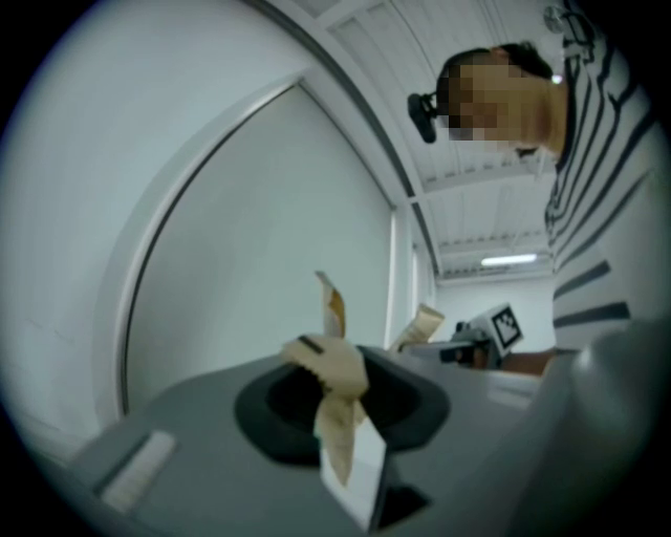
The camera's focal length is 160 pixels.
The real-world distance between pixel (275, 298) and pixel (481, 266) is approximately 4.780 m.
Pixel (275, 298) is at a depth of 0.524 m.
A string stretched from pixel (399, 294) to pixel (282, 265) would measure 1.163 m.
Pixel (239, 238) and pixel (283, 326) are 0.336 m apart.
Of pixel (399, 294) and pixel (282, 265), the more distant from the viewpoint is pixel (399, 294).
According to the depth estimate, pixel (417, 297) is 2.185 m from the camera.
